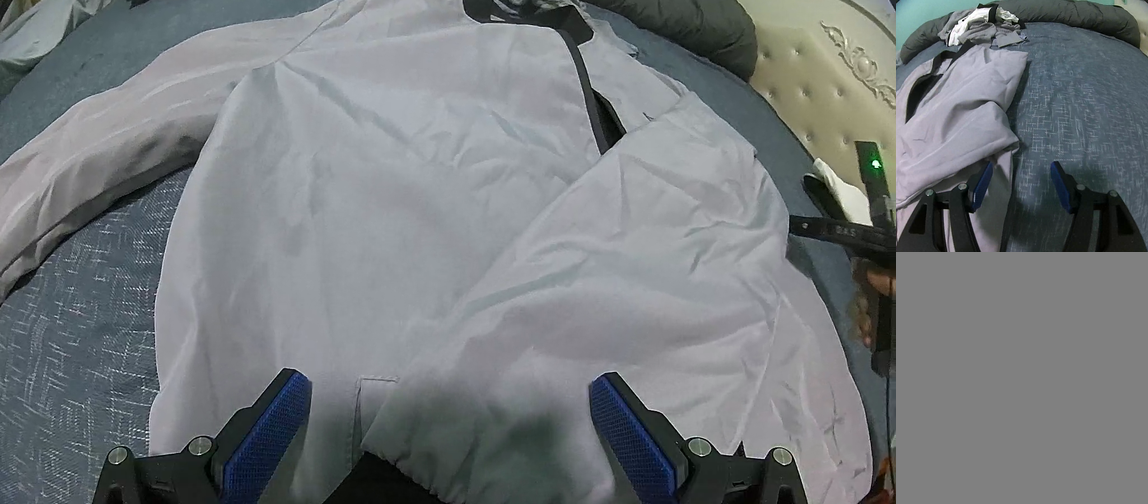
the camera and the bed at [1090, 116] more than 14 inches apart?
no
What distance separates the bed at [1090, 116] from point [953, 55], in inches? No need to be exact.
They're about 17 inches apart.
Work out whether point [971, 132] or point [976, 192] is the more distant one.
Point [971, 132].
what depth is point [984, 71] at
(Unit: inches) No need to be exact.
Point [984, 71] sits about 8 inches away.
